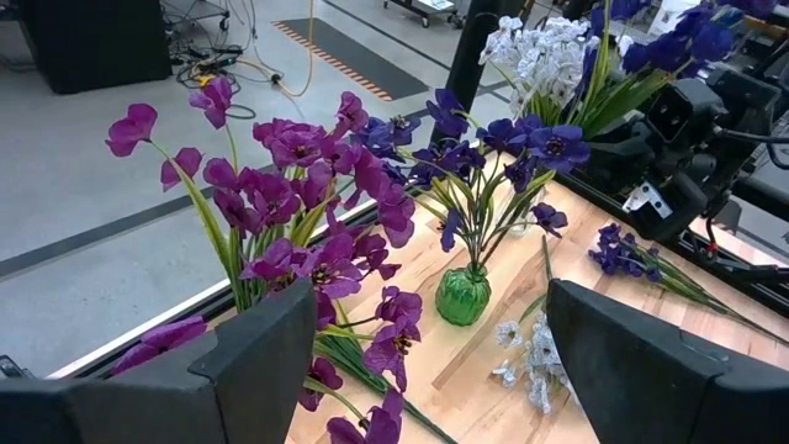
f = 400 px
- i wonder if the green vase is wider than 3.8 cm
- yes
